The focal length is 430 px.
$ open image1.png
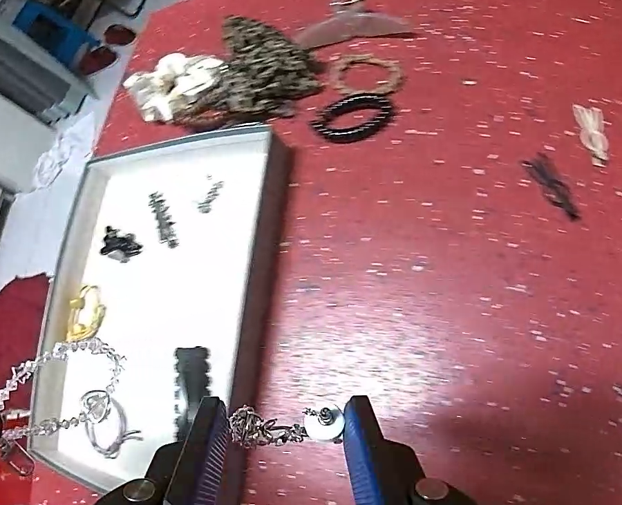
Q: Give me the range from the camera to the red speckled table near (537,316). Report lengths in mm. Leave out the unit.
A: 240
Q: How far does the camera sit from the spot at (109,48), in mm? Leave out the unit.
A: 1494
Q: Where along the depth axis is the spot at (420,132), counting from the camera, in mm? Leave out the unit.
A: 308
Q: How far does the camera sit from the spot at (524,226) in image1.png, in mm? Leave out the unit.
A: 261
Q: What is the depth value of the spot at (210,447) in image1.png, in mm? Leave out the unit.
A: 93
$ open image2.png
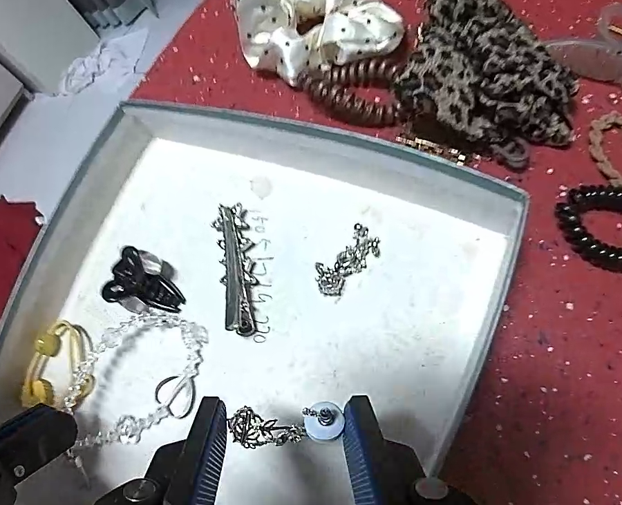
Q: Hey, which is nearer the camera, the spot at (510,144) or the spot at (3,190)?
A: spot at (510,144)
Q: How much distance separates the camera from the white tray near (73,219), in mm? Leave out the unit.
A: 206
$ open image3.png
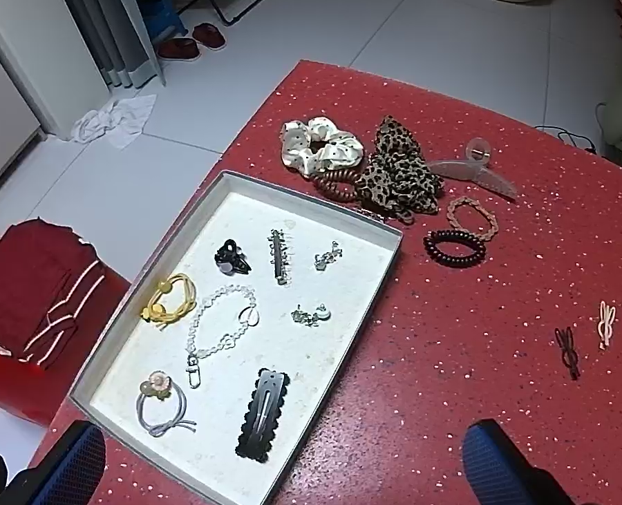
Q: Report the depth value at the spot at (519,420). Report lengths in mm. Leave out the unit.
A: 333
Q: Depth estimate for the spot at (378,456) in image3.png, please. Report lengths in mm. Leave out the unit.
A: 326
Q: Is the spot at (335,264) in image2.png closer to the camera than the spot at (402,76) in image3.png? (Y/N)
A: Y
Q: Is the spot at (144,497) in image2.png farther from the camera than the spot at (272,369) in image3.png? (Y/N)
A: N
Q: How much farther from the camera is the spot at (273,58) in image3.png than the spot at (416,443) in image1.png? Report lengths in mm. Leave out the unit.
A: 1333
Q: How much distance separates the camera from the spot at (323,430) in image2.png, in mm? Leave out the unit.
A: 119
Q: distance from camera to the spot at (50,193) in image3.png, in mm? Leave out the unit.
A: 1298
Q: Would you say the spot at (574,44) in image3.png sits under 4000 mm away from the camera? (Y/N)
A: Y
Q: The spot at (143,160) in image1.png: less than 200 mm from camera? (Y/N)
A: N
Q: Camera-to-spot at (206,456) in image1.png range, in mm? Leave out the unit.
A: 88
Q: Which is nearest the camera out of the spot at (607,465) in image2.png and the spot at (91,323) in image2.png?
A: spot at (607,465) in image2.png
